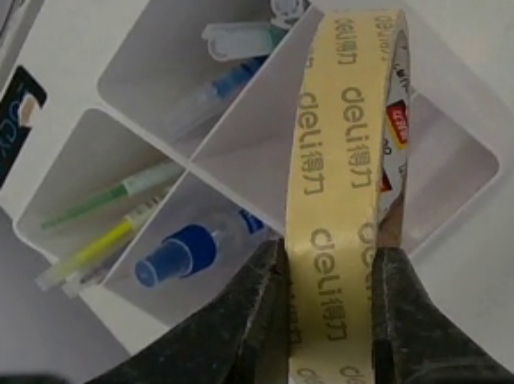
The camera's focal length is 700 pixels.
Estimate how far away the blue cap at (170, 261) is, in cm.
34.6
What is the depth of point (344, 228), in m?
0.130
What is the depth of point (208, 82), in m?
0.318
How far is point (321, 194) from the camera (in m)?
0.132
